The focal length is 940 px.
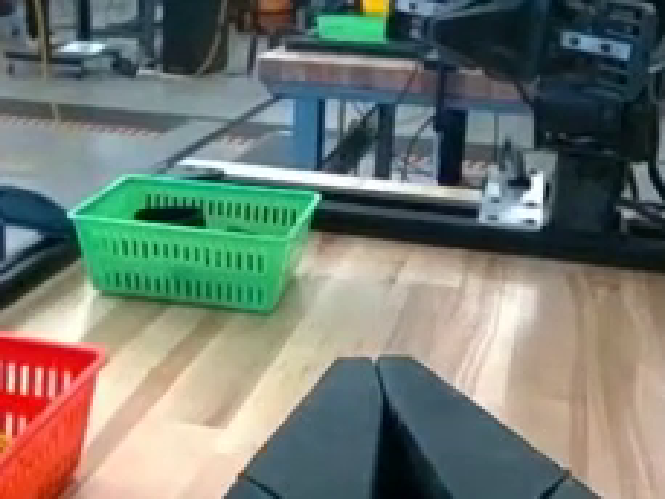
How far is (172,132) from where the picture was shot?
14.767ft

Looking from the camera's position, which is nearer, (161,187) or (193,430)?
(193,430)

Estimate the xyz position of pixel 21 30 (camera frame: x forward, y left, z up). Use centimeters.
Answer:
(536.8, 180.2, 127.1)

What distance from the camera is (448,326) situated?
61.5cm

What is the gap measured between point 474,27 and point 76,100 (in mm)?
4721

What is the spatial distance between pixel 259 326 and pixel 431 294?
137 mm

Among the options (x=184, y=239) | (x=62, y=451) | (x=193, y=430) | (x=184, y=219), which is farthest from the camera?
(x=184, y=219)

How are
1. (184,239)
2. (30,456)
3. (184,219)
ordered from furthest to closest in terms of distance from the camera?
(184,219) → (184,239) → (30,456)

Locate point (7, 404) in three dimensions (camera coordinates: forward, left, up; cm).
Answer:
(43.1, 15.1, -7.2)

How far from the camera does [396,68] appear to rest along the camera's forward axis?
1792mm

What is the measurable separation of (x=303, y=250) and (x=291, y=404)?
0.247 m

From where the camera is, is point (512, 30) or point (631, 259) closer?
point (512, 30)

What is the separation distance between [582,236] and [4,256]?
44.8cm

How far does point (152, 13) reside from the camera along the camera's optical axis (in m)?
5.279

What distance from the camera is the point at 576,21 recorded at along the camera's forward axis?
56.8 centimetres

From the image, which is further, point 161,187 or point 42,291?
point 161,187

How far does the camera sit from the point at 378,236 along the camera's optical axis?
0.781 m

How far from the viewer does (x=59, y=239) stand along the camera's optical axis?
2.241 ft

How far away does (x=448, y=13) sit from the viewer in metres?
0.556

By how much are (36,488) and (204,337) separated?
207mm

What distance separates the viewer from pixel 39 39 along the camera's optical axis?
5208mm

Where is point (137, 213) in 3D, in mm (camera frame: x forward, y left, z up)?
(704, 147, 27)

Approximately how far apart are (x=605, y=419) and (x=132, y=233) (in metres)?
0.309
